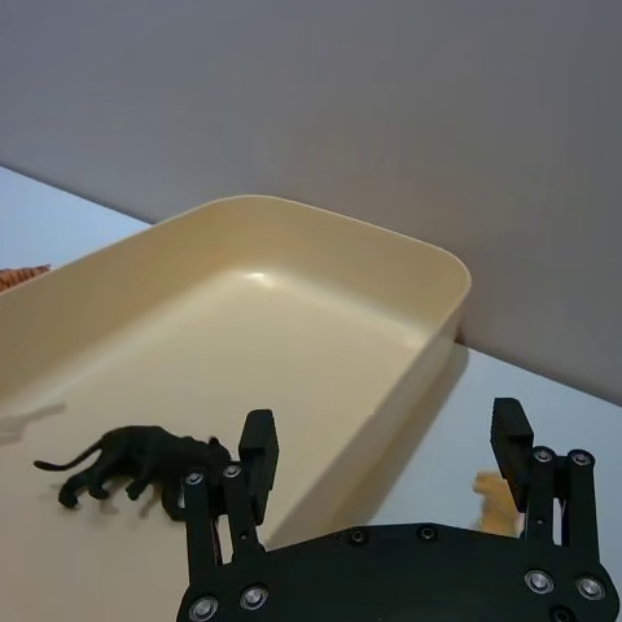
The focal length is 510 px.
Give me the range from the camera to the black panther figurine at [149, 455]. 302 millimeters
